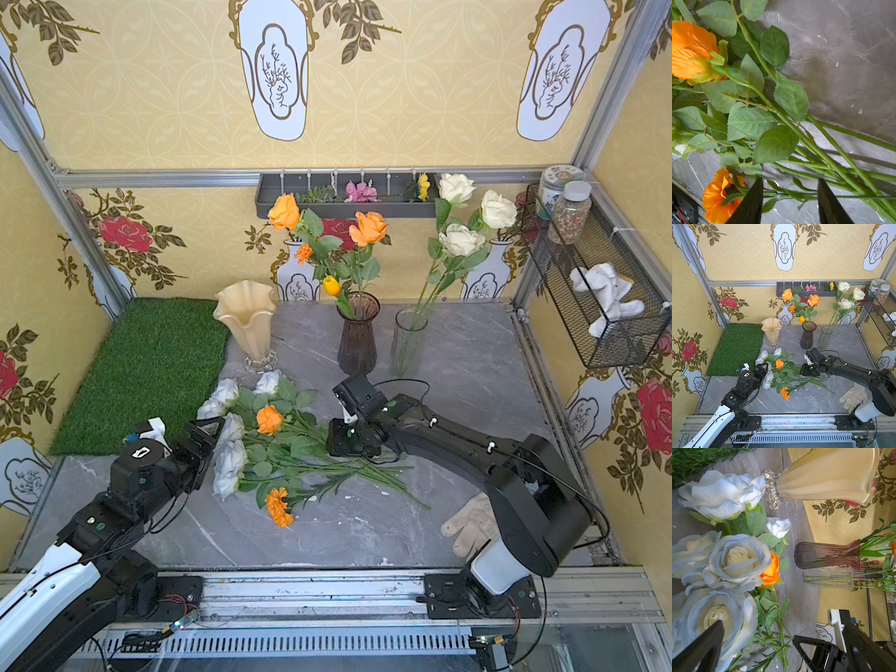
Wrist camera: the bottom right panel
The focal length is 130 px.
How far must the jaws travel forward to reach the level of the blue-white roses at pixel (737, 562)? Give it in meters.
0.068 m
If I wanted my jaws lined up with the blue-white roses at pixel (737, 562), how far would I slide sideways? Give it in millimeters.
52 mm to the left
